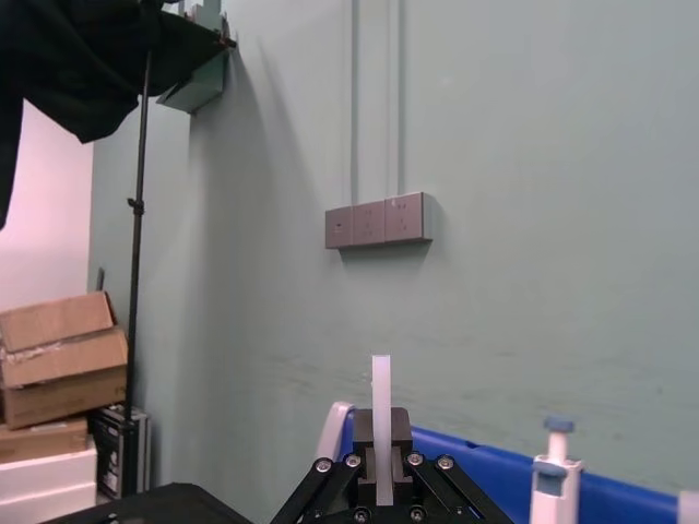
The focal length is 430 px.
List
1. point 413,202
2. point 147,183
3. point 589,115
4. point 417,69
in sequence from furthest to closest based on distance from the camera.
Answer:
point 147,183 > point 417,69 > point 413,202 > point 589,115

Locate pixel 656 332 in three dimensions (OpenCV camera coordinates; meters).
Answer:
(0.399, 0.084, 0.561)

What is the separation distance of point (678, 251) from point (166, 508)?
88.4 cm

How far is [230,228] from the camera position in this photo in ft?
4.333

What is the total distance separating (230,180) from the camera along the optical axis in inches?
52.48

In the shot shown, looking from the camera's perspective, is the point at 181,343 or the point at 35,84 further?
the point at 181,343

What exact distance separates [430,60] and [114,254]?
6.183 ft

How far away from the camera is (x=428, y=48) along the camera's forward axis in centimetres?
83.6

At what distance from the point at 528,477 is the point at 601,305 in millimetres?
401

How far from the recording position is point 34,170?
88.10 inches

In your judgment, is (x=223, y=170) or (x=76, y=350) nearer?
(x=223, y=170)

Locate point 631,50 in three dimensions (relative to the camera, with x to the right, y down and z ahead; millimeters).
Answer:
(390, -307, 598)

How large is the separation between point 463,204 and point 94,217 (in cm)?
229.4

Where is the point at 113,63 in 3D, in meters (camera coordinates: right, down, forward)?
(-0.641, -0.546, 1.133)

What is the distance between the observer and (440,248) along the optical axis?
79.6 cm

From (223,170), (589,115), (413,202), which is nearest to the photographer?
(589,115)

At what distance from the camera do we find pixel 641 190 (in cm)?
58.1

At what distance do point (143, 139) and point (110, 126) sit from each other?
3.88 inches

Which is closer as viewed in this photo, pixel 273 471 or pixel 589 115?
pixel 589 115

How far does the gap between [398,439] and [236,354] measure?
1.191 metres

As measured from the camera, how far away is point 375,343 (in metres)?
0.897

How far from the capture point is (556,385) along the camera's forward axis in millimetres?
643

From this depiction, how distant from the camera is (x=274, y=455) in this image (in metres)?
1.121
